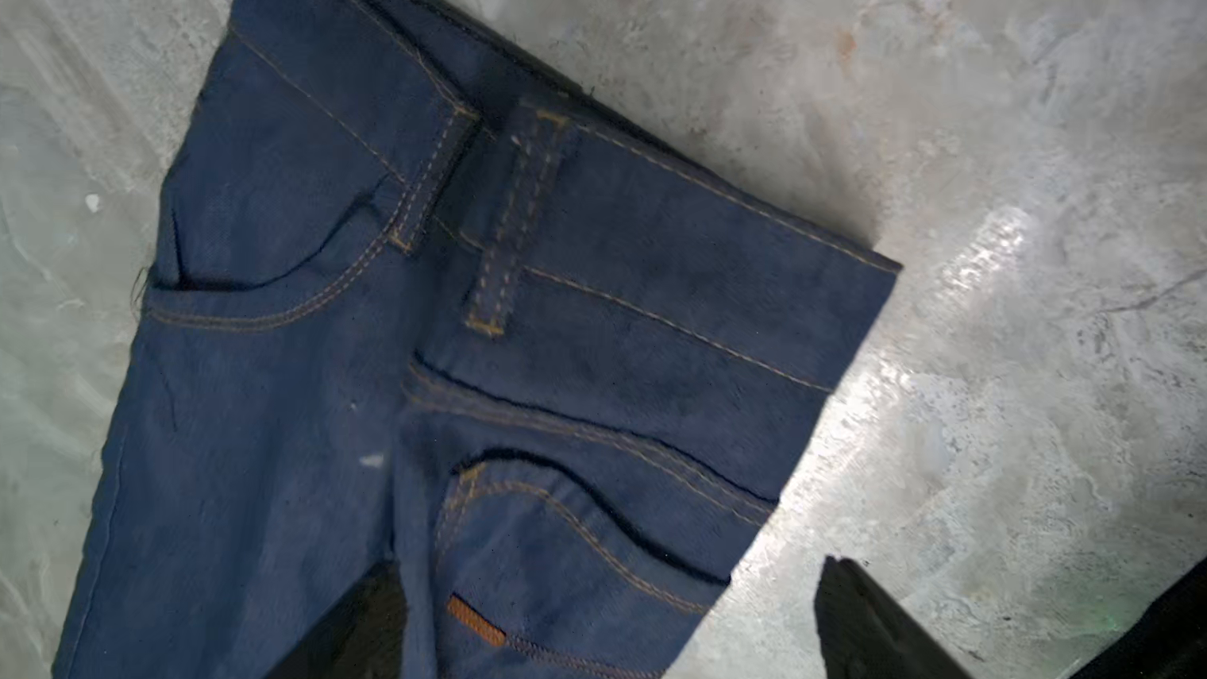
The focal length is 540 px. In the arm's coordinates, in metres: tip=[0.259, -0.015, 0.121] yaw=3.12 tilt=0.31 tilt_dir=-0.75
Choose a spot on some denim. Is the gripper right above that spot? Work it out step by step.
Denim: at (605, 315)
Where the gripper would land: (667, 365)
Gap right in the image: about -0.022 m
Gap up in the image: about 0.016 m
Image right, in the arm's axes = (cos(yaw), sin(yaw)) = (cos(3.12), sin(3.12)) = (-1.000, 0.022)
Image up, in the arm's axes = (-sin(yaw), cos(yaw)) = (-0.022, -1.000)
Move = gap right * image right + gap up * image up = -0.022 * (-1.000, 0.022) + 0.016 * (-0.022, -1.000) = (0.022, -0.016) m
Goal = tip + move = (0.259, -0.015) + (0.022, -0.016) = (0.281, -0.031) m
Distance to move = sqrt(0.022^2 + (-0.016)^2) = 0.027 m
Lined up (within 0.02 m)? 0.027 >= 0.02, so no
